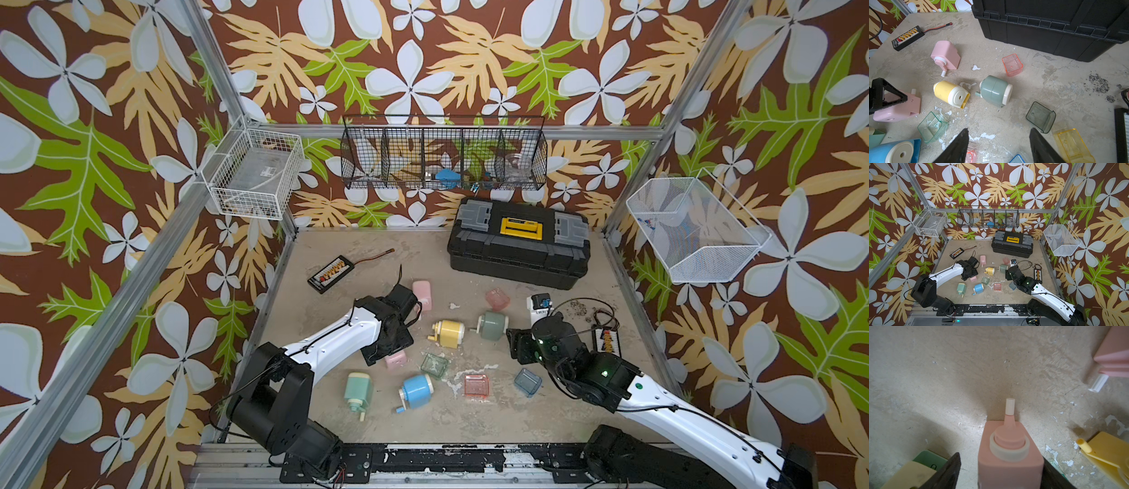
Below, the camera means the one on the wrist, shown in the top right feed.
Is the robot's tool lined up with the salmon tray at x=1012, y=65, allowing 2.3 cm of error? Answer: No.
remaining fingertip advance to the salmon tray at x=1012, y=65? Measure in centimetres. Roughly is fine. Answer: 25
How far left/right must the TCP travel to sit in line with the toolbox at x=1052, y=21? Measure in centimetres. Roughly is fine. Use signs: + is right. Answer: +13
